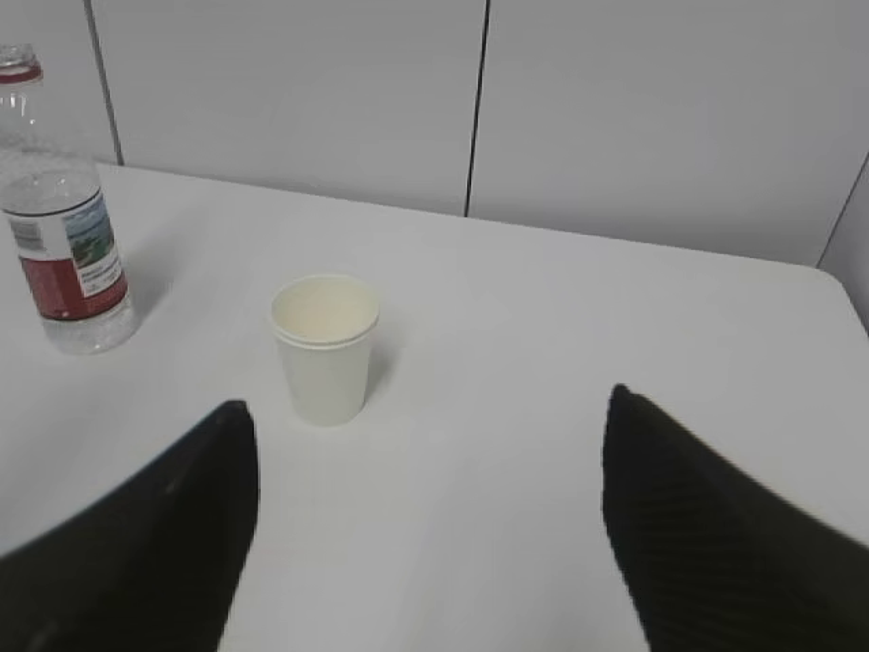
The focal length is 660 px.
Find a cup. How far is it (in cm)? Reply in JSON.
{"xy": [323, 347], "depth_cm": 42.0}
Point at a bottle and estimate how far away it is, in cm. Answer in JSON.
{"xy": [61, 231], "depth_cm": 45.7}
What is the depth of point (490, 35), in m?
0.651
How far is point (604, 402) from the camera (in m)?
0.523
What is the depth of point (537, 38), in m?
0.648
